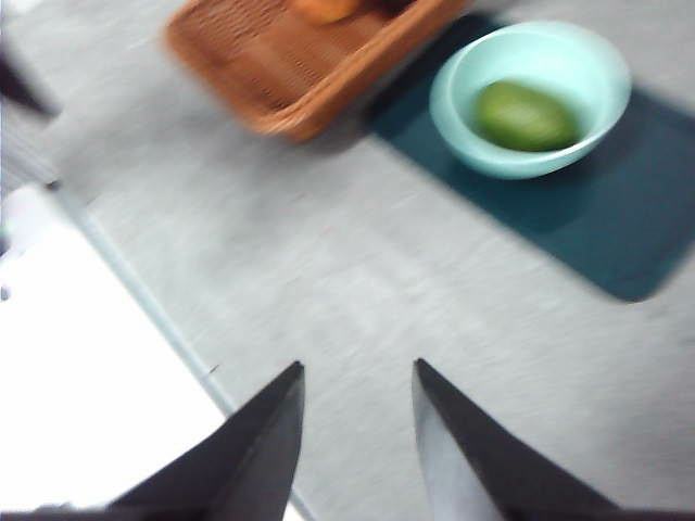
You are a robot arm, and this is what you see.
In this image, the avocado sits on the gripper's right.
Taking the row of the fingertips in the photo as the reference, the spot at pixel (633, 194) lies above it.
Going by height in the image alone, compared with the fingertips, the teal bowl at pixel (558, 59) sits higher.
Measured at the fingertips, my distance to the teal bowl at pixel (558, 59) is 33.9 cm.
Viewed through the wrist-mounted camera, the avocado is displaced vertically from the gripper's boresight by 3.9 cm up.
